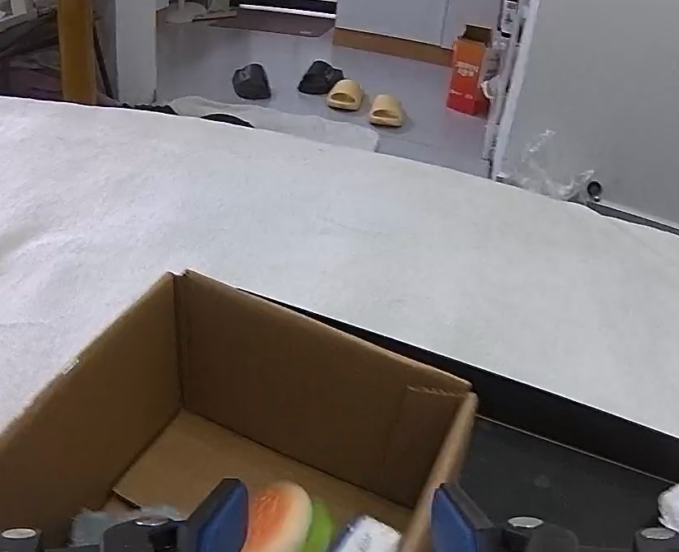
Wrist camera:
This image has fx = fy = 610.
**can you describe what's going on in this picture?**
an open cardboard box with a few items in it sits in front, next to something flat and black on a white cloth-covered surface. the dark tips of a gripper show along the bottom edge. behind that there's a grey floor with some slippers and a red box or bag on it.

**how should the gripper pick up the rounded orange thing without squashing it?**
close gently around its sides, then lift straight up

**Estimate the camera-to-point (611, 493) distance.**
The camera is 311 mm from point (611, 493).

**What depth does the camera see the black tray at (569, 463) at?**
327 mm.

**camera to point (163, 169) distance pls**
About 595 mm.

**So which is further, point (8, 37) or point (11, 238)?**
I think point (8, 37).

